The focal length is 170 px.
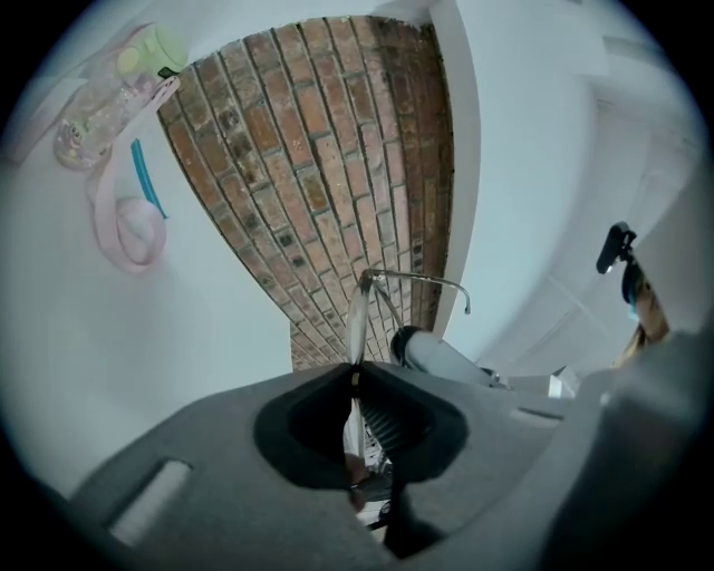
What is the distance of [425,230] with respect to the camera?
58.5cm

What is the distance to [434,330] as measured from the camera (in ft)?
3.646

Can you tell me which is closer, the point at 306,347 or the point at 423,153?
the point at 423,153

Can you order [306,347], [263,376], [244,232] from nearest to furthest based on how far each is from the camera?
[263,376] < [244,232] < [306,347]

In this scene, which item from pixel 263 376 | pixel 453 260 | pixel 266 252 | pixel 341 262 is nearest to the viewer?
pixel 263 376

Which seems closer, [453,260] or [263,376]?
[263,376]

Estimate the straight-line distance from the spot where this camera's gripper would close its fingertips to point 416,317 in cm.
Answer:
96.0

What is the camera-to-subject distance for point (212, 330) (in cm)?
25.0

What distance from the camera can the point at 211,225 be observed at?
0.329m

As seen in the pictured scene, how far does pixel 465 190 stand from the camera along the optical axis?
15.97 inches

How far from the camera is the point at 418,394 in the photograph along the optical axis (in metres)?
0.060

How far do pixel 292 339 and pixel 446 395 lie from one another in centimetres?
76.9

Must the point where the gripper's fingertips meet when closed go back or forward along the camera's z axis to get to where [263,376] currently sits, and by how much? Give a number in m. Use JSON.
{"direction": "forward", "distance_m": 0.231}

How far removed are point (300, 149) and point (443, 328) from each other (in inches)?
41.66

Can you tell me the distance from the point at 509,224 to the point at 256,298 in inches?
34.92

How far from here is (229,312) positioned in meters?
0.316

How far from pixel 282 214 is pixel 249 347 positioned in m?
0.336

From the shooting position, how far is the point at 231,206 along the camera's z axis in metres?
0.336

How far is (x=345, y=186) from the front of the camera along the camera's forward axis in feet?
1.334

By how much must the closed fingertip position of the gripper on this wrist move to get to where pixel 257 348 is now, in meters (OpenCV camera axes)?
(-0.251, 0.105, 0.255)

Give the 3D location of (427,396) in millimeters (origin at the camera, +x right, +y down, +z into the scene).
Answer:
(29, 45, 58)

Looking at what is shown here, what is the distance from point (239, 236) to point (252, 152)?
8.44 inches

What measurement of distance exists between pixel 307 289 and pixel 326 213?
0.268m

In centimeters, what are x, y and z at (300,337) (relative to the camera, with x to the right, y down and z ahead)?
(-25.4, 24.2, 73.0)

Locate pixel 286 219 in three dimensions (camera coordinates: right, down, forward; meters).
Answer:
(-0.183, -0.171, 0.406)

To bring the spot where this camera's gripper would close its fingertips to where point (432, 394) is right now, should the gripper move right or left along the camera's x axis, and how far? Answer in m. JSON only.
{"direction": "right", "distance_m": 0.023}
